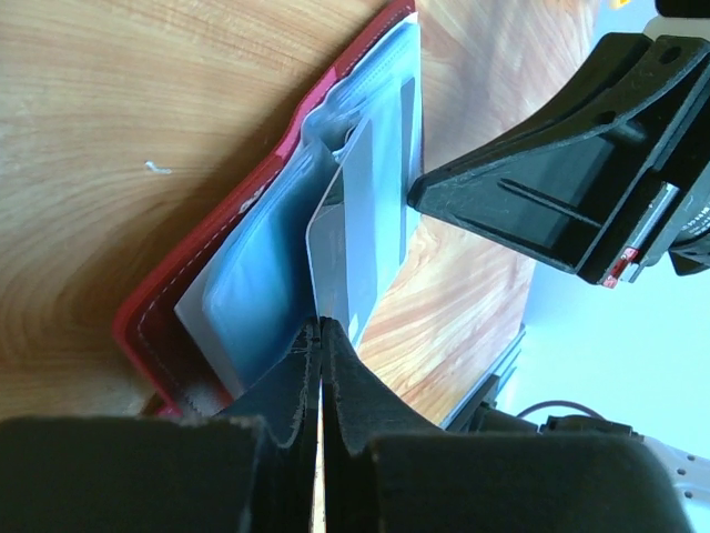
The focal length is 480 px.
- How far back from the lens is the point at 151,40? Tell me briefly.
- 9.7cm.
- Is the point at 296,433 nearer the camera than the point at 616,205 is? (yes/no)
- yes
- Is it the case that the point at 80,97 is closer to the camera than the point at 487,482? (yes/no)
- no
